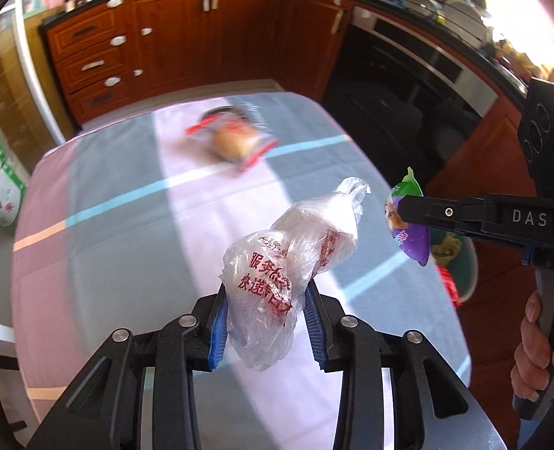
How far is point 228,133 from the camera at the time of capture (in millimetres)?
265

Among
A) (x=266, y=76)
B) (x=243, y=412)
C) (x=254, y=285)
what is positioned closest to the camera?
(x=254, y=285)

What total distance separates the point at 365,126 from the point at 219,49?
34.07 inches

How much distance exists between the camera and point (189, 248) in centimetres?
21.9

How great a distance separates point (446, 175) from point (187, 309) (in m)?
0.70

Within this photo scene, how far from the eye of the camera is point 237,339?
106mm

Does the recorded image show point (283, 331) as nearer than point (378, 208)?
Yes

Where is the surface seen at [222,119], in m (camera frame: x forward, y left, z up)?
(0.275, 0.073, 0.143)

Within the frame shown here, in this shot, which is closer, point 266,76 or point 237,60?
point 237,60

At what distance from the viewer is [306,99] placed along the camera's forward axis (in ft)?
1.32

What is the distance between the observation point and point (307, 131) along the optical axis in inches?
13.56

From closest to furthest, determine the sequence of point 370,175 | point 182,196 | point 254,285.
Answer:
point 254,285, point 182,196, point 370,175

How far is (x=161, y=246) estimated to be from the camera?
0.21m

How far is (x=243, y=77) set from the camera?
44.82 inches

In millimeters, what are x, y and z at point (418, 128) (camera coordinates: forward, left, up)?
(551, -439, 294)

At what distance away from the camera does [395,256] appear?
0.26 meters

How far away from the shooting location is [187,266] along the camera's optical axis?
210 millimetres

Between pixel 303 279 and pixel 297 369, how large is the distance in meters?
0.14

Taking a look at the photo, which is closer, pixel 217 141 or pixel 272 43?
pixel 217 141

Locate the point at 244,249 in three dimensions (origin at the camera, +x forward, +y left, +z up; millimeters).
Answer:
(94, 14, -10)

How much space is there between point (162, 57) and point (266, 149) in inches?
41.65

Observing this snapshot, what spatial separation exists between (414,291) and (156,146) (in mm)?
402

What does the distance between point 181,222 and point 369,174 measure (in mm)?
272
